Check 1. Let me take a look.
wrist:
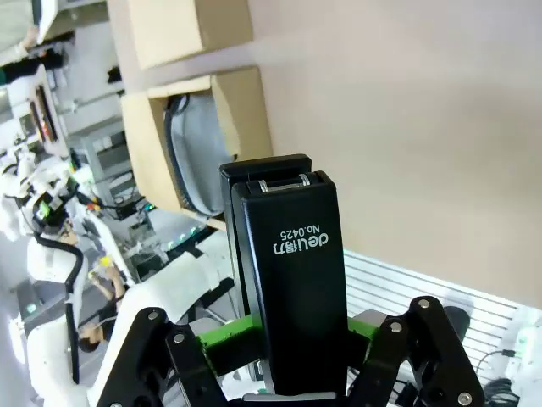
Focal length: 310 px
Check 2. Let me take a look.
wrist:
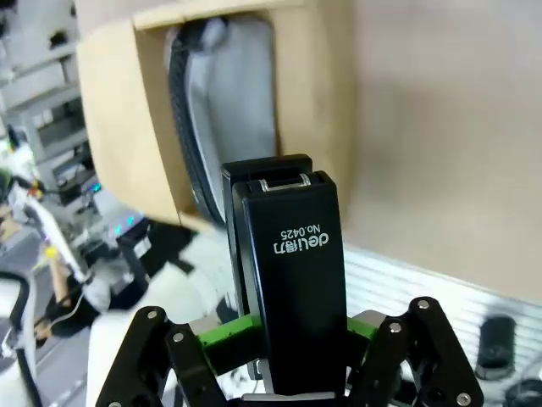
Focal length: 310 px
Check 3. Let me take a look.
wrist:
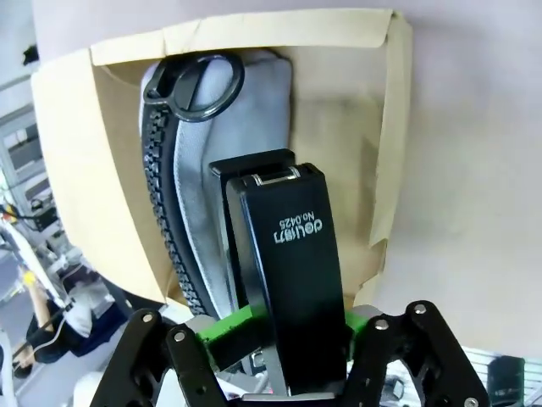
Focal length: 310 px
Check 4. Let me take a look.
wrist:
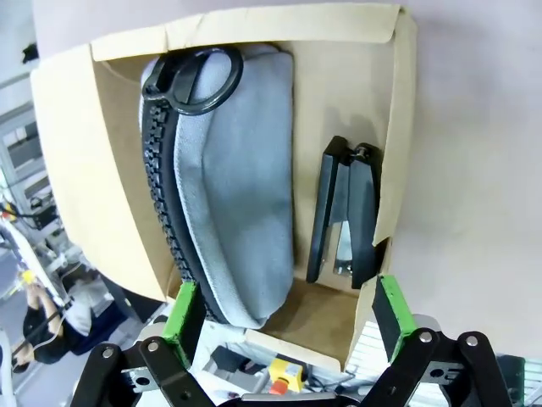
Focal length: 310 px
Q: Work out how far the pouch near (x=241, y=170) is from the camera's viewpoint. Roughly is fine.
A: About 19 cm from the camera.
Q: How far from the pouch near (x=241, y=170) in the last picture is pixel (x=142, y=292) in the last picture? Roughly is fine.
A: About 20 cm, straight-line.
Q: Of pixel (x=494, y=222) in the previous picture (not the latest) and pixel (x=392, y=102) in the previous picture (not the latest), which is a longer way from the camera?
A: I think pixel (x=494, y=222) in the previous picture (not the latest).
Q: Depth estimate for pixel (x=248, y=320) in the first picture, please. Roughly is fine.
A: Close to 11 cm.
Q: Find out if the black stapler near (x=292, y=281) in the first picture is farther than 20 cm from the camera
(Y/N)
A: N
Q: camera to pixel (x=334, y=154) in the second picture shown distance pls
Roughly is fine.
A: Roughly 23 cm.
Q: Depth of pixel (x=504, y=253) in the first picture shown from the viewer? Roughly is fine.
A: 29 cm or so.
